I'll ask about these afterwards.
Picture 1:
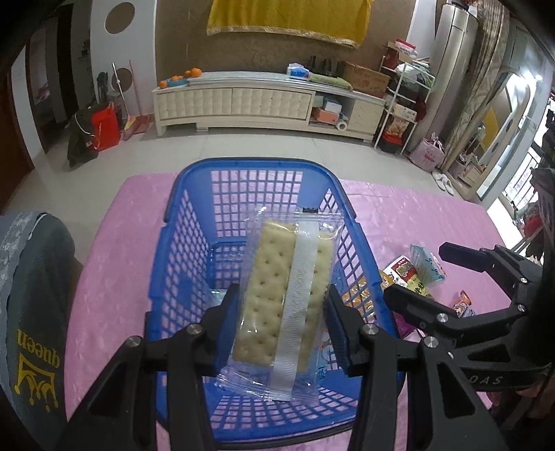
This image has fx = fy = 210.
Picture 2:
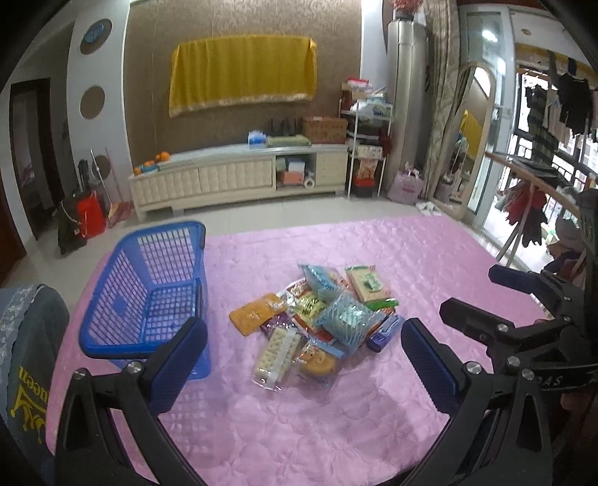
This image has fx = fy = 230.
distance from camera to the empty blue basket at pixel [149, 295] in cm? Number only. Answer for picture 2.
39.0
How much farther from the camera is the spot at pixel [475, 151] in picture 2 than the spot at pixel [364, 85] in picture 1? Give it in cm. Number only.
100.0
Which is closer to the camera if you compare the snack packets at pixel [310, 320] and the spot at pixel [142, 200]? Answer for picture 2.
snack packets at pixel [310, 320]
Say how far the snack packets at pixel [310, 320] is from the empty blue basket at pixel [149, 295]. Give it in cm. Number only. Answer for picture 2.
33.0
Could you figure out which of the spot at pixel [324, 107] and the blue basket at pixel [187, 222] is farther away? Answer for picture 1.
spot at pixel [324, 107]
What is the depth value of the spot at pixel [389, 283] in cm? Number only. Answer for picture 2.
44.6
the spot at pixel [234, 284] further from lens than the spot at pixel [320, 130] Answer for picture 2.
No.
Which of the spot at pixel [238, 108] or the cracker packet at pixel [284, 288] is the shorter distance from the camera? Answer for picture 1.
cracker packet at pixel [284, 288]
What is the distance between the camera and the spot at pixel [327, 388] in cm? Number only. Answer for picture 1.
17.3
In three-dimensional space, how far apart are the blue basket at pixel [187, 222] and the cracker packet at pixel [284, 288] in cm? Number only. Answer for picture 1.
14.7
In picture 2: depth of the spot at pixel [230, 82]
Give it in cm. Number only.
132.3
